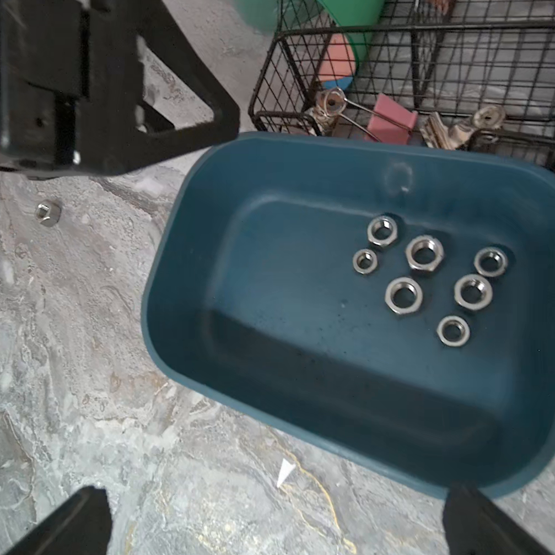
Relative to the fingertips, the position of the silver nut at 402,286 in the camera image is higher.
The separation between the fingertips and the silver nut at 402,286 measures 19 centimetres.
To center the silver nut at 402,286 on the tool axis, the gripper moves 8 centimetres to the right and 2 centimetres down.
